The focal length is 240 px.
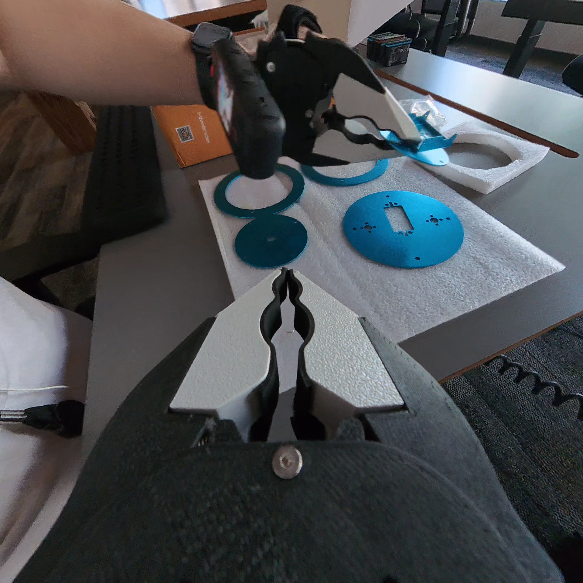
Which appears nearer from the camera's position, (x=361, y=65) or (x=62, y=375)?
(x=361, y=65)

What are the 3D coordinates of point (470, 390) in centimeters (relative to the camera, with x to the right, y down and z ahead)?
(58.4, 32.4, 80.0)

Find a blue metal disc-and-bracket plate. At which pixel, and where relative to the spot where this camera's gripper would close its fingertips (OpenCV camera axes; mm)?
[433,144], offset (136, -126, 78)

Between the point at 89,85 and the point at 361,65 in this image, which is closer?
the point at 361,65

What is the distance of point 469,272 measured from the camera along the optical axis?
0.220 meters

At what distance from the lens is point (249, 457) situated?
0.051m

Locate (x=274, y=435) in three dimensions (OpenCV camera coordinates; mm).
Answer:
(-12, 96, 164)

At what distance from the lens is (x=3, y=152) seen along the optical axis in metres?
2.327

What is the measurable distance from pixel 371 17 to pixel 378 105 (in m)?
0.275

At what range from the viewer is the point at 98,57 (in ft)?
0.759

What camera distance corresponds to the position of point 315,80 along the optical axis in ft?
0.623

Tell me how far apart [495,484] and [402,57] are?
799 mm

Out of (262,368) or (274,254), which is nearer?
(262,368)

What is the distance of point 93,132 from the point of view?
6.758 ft

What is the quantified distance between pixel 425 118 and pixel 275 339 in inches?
10.47

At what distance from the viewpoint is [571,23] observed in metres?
0.851

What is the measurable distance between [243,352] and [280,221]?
0.734ft

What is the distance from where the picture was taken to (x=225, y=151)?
0.389 metres
